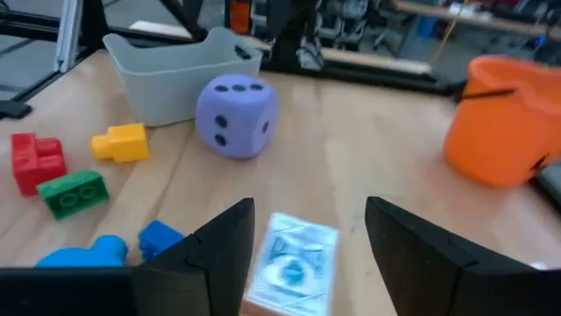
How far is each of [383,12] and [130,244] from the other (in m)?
3.723

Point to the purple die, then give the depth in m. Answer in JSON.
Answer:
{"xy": [237, 114], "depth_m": 0.318}

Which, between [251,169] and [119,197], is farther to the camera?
[251,169]

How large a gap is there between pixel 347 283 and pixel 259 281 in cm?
8.4

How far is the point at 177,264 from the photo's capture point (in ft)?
0.191

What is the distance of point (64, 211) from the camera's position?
26.4 cm

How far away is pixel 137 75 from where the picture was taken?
0.325 meters

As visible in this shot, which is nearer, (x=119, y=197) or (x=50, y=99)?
(x=119, y=197)

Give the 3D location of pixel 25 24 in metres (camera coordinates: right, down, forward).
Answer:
(-0.484, -0.256, 0.531)

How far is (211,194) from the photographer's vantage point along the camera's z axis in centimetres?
31.3

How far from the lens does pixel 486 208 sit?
0.361 meters

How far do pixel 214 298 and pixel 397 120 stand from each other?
0.498 meters

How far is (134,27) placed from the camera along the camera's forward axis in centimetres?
61.8

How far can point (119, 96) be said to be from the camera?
1.406ft

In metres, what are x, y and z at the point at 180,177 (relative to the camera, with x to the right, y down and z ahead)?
(-0.117, 0.021, 0.325)

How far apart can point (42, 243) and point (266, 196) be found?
0.209 metres

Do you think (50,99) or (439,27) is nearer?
(50,99)

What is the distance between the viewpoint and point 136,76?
0.326 meters
